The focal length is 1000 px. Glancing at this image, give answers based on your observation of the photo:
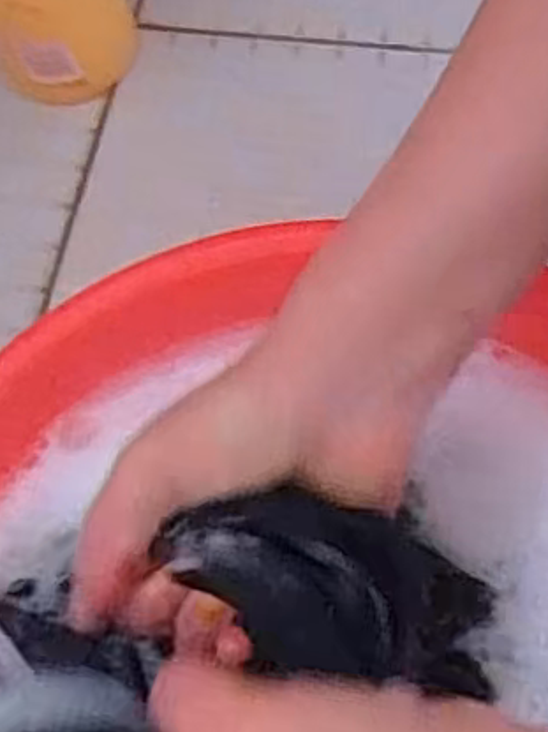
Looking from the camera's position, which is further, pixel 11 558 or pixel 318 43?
pixel 318 43

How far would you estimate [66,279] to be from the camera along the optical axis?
52.8cm

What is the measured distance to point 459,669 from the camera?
0.37 metres

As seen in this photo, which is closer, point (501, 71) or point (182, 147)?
point (501, 71)

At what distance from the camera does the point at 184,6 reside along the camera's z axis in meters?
0.57

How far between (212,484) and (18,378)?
13.1 centimetres

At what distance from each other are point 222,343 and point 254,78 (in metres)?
0.21

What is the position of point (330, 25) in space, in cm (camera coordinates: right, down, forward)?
(3.2, -19.5, 55.8)

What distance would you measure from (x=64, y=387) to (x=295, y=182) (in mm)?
192

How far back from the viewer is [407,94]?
1.773ft

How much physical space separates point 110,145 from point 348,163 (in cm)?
13.3

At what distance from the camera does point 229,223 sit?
53.5 centimetres

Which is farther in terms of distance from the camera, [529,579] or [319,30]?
[319,30]

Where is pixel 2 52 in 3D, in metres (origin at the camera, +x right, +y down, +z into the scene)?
(-0.142, -0.164, 0.514)

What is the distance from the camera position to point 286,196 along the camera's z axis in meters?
0.53

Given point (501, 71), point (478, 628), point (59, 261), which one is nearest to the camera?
point (501, 71)

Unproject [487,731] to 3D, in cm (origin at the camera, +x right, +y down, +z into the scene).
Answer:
(5.4, 9.1, 26.4)

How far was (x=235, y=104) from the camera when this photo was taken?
55.3cm

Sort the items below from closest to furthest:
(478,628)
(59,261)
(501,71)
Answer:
(501,71)
(478,628)
(59,261)

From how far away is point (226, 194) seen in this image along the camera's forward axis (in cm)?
53.6

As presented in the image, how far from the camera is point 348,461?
0.986 ft

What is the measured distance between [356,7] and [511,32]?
1.022 feet
